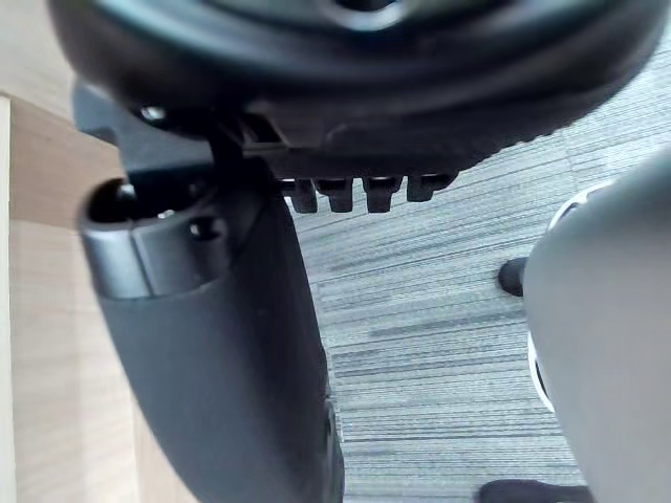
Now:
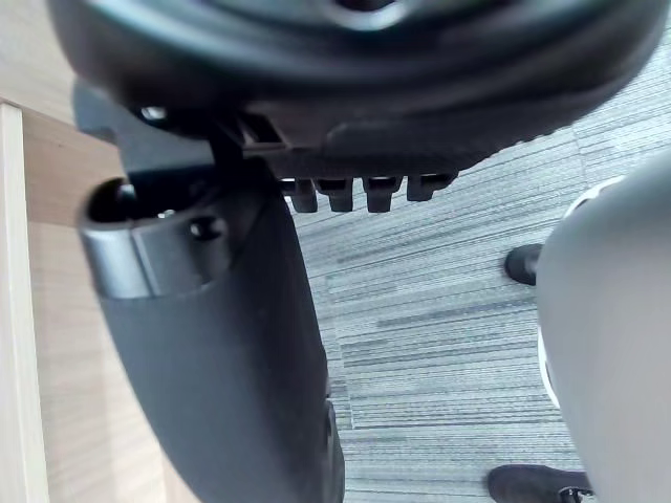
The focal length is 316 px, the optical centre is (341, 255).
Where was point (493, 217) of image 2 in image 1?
[487, 229]
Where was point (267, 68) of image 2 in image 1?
on the gripper
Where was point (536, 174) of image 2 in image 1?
[529, 189]
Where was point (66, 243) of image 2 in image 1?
[48, 243]
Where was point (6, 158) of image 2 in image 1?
out of view
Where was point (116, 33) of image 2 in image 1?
on the gripper
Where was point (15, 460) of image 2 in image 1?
out of view
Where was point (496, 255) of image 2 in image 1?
[490, 267]
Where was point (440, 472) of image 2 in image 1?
[431, 487]
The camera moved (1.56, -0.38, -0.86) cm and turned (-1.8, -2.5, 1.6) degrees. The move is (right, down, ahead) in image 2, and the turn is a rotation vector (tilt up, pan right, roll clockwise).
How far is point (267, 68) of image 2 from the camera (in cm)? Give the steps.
Same point in image 1: it moves with the camera, so can't triangulate
Estimated depth ≈ 4.4 cm
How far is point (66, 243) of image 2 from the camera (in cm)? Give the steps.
Same point in image 1: (48, 243)
Lens distortion: small
Corrected for the turn = (48, 243) rotated by (1.8, 2.5, -1.6) degrees = (72, 241)
Parallax in x = 72 - 66 = 6 px, too small to triangulate
Estimated depth ≈ 64.9 cm
